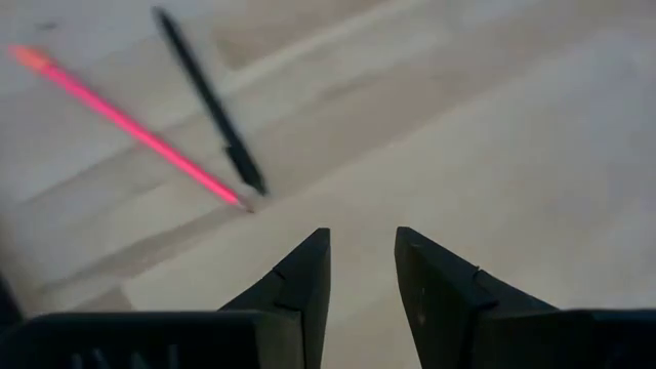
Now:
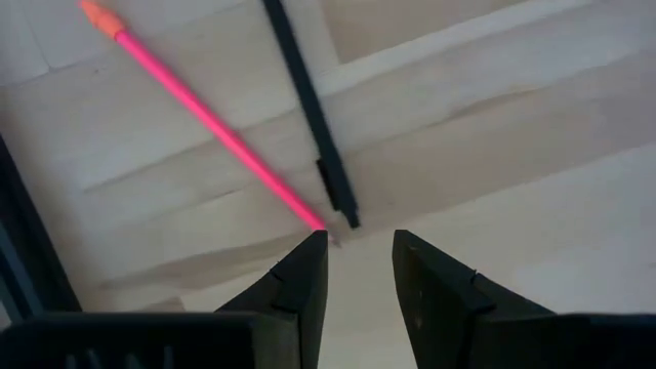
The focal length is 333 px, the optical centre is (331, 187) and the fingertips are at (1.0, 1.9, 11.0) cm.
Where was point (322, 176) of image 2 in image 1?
[232, 158]
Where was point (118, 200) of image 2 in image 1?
[57, 205]
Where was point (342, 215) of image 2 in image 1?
[252, 188]
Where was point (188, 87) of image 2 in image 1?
[111, 104]
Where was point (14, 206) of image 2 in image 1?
out of view
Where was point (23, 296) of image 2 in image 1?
out of view
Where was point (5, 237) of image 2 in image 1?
out of view
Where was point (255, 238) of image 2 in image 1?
[183, 219]
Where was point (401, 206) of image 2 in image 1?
[301, 173]
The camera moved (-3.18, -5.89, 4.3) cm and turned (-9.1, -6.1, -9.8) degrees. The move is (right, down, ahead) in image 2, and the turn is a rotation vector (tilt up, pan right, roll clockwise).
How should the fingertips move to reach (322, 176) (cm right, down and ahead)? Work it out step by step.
Same point in image 1: (232, 158)
Lens distortion: small
With the camera's turn undone = (232, 158) rotated by (9.1, 6.1, 9.8) degrees = (278, 91)
Shift in y = 91 - 176 = -85 px
Pixels from centre = 91 - 187 = -96 px
Depth = (focal length · move down - pixels from centre · move ahead) / shift = (333 · (-5.89) - (-96) · 4.3) / (-85) = (-1961.37 - (-412.8)) / (-85) = -1548.57 / (-85) = 18.2 cm
Right of the camera = (x - centre x) · depth / focal length = (322 - 331) · 18.2 / 333 = -0.5 cm
Down from the camera = (y - centre y) · depth / focal length = (176 - 187) · 18.2 / 333 = -0.6 cm
Offset = (right, down, depth) - fingertips = (-0.5, -0.6, 18.2) - (1.0, 1.9, 11.0) = (-1.5, -2.5, 7.2) cm
Between the fingers? no
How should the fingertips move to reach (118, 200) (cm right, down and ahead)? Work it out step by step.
Same point in image 1: (57, 205)
Lens distortion: small
With the camera's turn undone = (57, 205) rotated by (9.1, 6.1, 9.8) degrees = (114, 112)
Shift in y = 112 - 200 = -88 px
Pixels from centre = 112 - 187 = -75 px
Depth = (focal length · move down - pixels from centre · move ahead) / shift = (333 · (-5.89) - (-75) · 4.3) / (-88) = (-1961.37 - (-322.5)) / (-88) = -1638.87 / (-88) = 18.6 cm
Right of the camera = (x - centre x) · depth / focal length = (118 - 331) · 18.6 / 333 = -11.9 cm
Down from the camera = (y - centre y) · depth / focal length = (200 - 187) · 18.6 / 333 = 0.7 cm
Offset = (right, down, depth) - fingertips = (-11.9, 0.7, 18.6) - (1.0, 1.9, 11.0) = (-12.9, -1.2, 7.6) cm
Between the fingers? no
